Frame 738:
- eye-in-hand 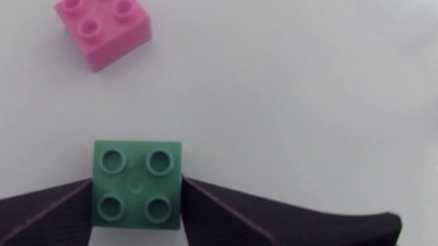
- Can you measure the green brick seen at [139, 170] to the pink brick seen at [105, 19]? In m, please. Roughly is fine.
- 0.06 meters
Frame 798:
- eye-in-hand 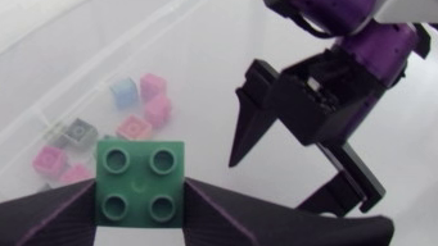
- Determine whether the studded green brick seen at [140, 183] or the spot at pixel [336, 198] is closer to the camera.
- The studded green brick seen at [140, 183]
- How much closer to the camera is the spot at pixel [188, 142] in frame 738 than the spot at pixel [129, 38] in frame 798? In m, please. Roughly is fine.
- 0.08 meters
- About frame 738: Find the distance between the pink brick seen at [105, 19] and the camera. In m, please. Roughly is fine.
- 0.11 meters
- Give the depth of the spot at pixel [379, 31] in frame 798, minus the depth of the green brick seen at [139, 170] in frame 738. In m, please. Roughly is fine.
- 0.07 meters
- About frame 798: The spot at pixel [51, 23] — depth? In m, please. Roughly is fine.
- 0.30 meters
